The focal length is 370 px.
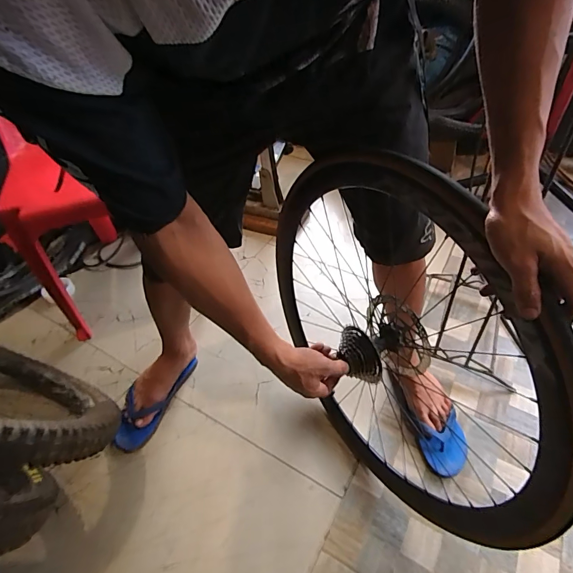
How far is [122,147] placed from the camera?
0.998ft

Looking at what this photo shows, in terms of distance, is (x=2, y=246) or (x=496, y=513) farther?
(x=2, y=246)

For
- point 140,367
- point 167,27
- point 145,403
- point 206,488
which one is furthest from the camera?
point 140,367

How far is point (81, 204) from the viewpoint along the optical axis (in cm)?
104.4

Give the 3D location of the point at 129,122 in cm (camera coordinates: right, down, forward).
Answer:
(-12.1, -12.8, 29.5)

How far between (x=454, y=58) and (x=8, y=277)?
1788 mm

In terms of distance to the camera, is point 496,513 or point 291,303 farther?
point 291,303

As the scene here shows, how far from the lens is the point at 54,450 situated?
1.949 ft

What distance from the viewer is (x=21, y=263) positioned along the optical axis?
138.0 cm

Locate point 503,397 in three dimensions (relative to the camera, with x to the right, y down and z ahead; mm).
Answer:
(535, 271, 891)

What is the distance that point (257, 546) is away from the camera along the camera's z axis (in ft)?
2.469

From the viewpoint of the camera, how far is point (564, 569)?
672mm

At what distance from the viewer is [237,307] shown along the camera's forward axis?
46.6 cm

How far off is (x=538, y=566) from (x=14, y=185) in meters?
1.368

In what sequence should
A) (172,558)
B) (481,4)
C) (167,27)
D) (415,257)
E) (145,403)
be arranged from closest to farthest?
(167,27) → (481,4) → (415,257) → (172,558) → (145,403)

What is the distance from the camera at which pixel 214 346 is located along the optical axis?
1097 millimetres

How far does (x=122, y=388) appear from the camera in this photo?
102.3 cm

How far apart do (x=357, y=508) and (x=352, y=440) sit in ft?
0.416

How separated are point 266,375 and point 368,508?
38.5cm

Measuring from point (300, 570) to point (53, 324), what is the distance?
3.198 ft

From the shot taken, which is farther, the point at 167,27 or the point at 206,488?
the point at 206,488

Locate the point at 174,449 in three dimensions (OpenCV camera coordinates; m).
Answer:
(-0.257, 0.378, 0.918)

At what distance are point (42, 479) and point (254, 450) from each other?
0.436 m
